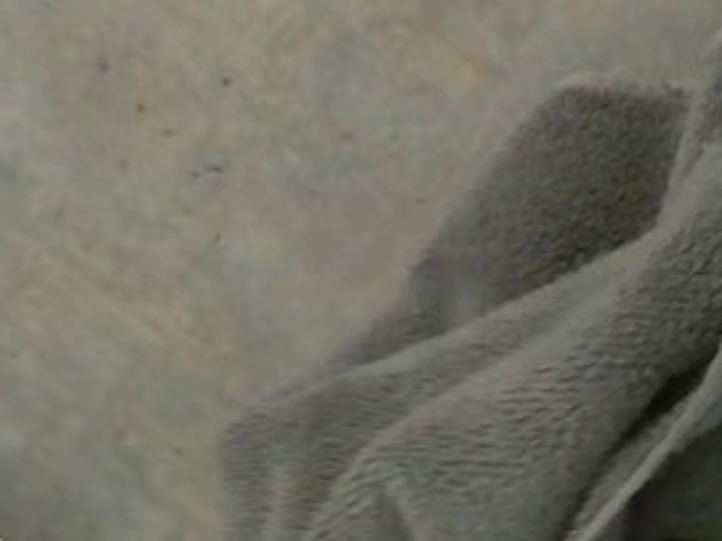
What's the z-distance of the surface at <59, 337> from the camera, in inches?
17.1 in
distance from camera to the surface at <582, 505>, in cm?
26.1 cm
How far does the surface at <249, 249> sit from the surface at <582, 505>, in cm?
20.5 cm
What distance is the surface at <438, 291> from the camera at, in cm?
40.5 cm
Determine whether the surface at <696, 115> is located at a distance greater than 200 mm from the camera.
yes
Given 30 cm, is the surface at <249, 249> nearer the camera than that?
no
